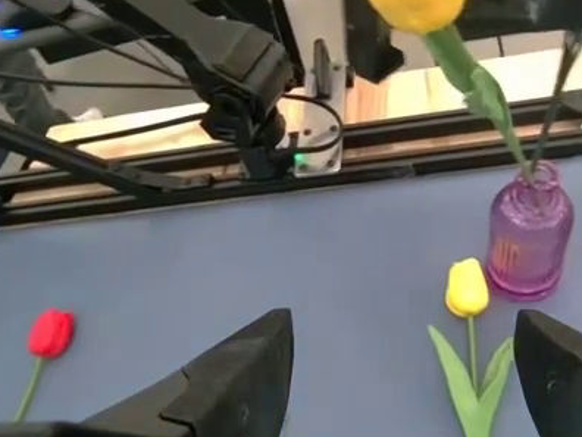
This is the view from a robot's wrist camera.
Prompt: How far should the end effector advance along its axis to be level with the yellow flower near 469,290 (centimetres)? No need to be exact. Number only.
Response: 26

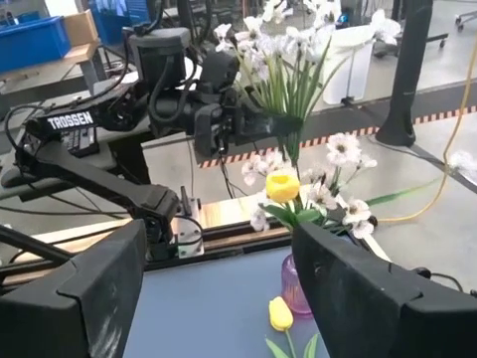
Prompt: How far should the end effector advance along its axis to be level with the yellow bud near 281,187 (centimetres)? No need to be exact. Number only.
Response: 21

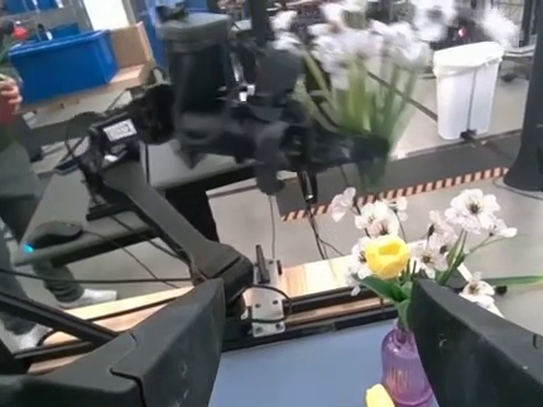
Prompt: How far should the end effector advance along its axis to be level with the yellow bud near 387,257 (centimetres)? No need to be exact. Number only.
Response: 18

